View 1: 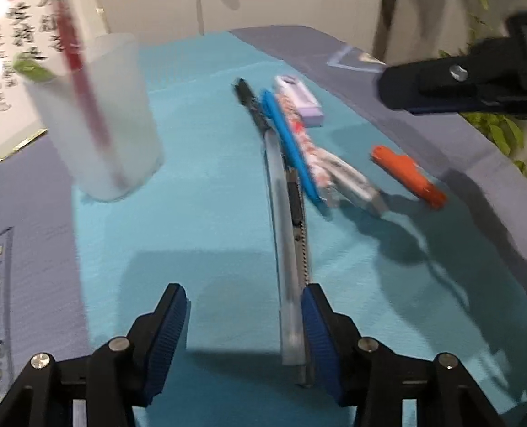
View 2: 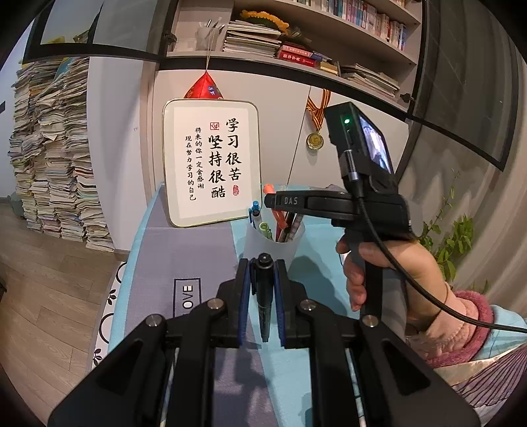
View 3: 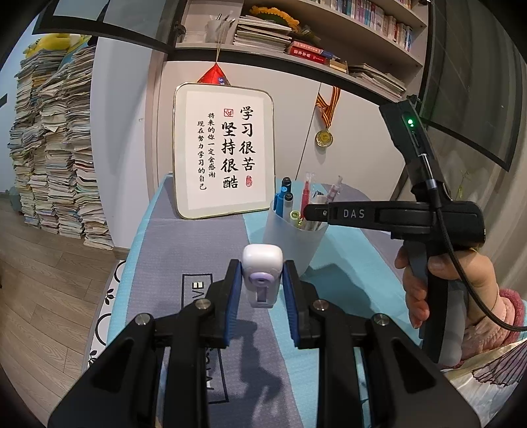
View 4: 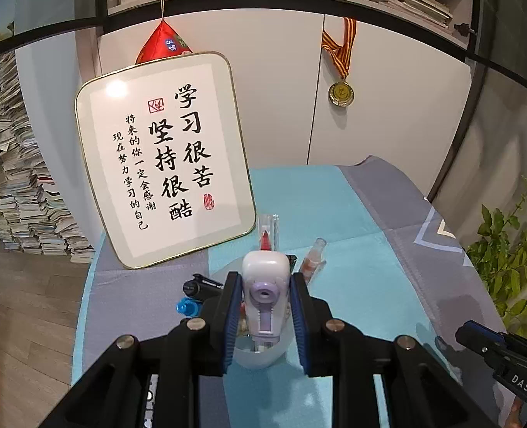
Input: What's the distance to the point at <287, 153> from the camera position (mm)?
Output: Roughly 628 mm from the viewpoint.
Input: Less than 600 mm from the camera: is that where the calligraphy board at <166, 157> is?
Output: Yep
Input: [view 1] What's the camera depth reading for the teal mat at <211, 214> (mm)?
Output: Looks like 166 mm.
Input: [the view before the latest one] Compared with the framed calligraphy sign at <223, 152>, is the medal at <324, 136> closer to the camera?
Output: Nope
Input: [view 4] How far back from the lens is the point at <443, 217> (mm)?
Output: 797 mm from the camera.
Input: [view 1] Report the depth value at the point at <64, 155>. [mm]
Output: 140 mm, roughly.
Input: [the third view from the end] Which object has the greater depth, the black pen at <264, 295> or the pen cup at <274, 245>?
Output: That would be the pen cup.
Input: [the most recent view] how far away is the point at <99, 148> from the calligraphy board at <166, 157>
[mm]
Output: Estimated: 84 mm.
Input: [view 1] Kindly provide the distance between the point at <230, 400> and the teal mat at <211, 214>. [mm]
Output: Estimated: 105 mm.
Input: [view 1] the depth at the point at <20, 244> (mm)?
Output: Around 144 mm.
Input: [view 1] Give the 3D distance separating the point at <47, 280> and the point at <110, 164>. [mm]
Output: About 84 mm apart.
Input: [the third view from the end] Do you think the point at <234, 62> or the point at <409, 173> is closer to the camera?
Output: The nearer one is the point at <234, 62>.
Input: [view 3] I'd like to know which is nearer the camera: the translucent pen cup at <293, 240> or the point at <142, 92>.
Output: The nearer one is the translucent pen cup at <293, 240>.
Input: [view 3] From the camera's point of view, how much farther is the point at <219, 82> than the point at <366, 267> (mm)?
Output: About 141 mm.
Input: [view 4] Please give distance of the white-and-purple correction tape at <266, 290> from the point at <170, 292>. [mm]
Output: It comes to 191 mm.
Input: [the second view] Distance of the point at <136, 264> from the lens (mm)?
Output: Around 266 mm.
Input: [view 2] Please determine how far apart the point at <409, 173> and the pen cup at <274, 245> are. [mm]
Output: That's roughly 955 mm.
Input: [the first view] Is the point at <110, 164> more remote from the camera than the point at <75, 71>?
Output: Yep
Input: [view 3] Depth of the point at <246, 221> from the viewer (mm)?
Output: It's about 362 mm away.
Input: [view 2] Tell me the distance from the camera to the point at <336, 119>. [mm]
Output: I'd say 147 mm.
